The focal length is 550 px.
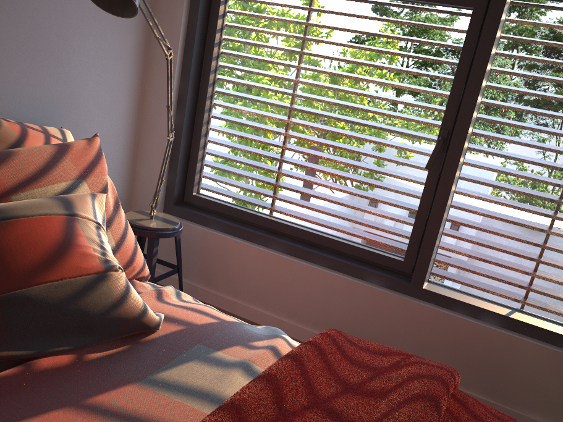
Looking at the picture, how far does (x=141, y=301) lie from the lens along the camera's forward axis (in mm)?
1580

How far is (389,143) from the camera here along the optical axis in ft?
8.86

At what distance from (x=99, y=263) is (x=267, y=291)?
149cm

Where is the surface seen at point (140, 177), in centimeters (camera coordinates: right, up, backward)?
(-82, 19, -317)

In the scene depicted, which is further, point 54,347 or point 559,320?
point 559,320

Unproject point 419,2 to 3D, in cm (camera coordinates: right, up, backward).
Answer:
(63, 94, -255)

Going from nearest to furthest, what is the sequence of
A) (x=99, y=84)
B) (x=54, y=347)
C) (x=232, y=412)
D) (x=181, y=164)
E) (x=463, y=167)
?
(x=232, y=412)
(x=54, y=347)
(x=463, y=167)
(x=99, y=84)
(x=181, y=164)

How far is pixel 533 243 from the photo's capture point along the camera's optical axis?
8.15ft

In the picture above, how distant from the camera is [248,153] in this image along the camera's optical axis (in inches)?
120

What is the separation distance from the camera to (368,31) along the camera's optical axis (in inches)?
105

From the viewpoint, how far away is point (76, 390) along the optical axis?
50.3 inches

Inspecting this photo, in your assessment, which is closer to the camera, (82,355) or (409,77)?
(82,355)

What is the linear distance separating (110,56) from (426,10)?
153 cm

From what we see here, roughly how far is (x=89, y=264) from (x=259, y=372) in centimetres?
55

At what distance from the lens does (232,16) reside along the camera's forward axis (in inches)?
117

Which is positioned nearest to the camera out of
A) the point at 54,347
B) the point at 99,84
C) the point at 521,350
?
the point at 54,347

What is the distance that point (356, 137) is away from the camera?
2767mm

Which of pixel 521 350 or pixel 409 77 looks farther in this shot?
pixel 409 77

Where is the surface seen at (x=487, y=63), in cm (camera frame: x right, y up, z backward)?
(87, 62, -235)

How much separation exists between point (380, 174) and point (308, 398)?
5.34ft

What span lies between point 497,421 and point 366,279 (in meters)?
1.20

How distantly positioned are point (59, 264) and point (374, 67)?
1819 mm

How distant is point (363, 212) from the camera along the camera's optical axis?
2.81 meters
